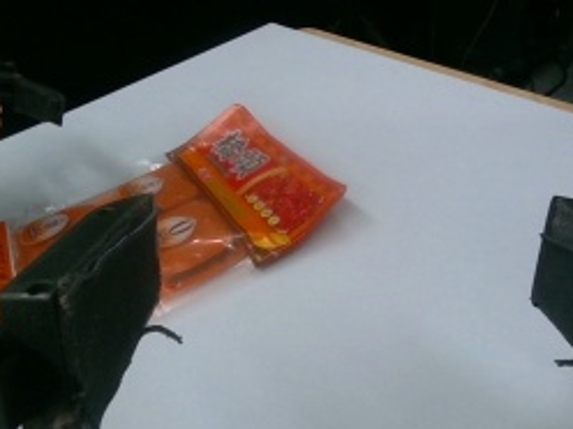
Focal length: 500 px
> Pixel (135, 49) and pixel (440, 171): which of them is farther from the lens?
pixel (135, 49)
> How far is pixel (246, 14) from where the picture was taken (m)? Roughly is fine. Just the number.
1.47
> Say the depth of pixel (15, 261). [m] Roughly is fine. Just the number.
0.37
> Find the distance between pixel (356, 187) and the camera. [m] Roughly is fine. Just the number.
0.41
> What's the depth of pixel (350, 10) in this frame (m)? Roughly is fine. Just the number.
1.56
> What distance is pixel (153, 397) from the camera at (m)? Roughly is fine. Just the number.
0.29
> Distance from pixel (356, 187) to pixel (350, 10) (m)? Roughly is fine. Just the number.
1.32
> What's the spatial distance between pixel (246, 14) and pixel (135, 49) (m)? Roughly is fine. Just the number.
0.36
